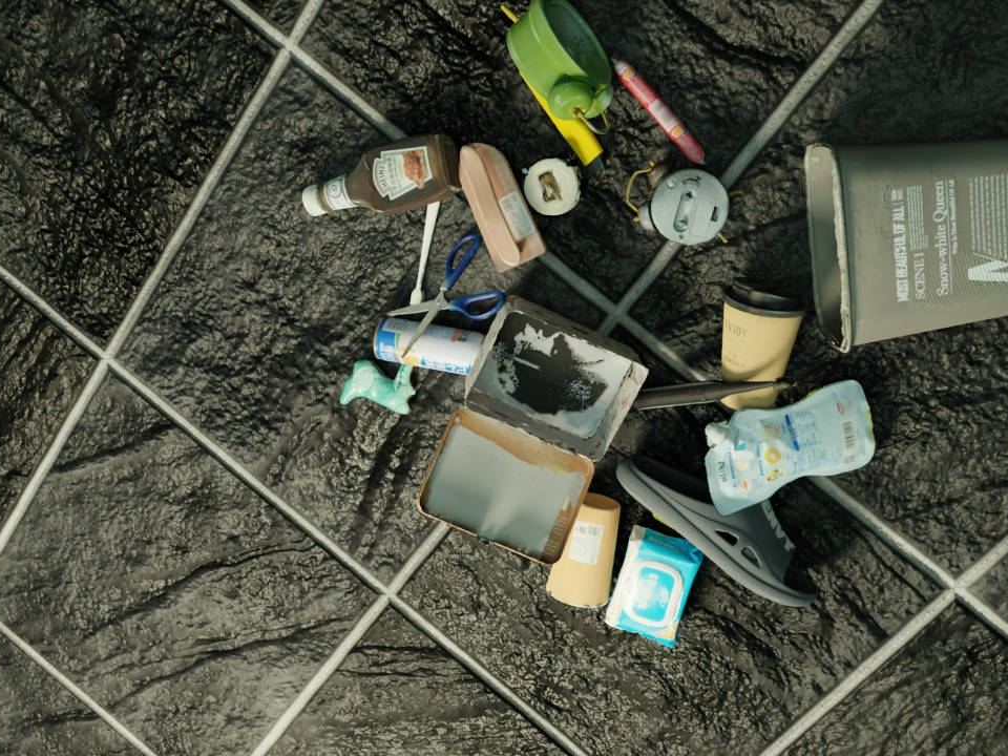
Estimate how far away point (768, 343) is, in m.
1.00
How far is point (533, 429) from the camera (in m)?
1.04
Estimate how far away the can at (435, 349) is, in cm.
116.0
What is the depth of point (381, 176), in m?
1.10
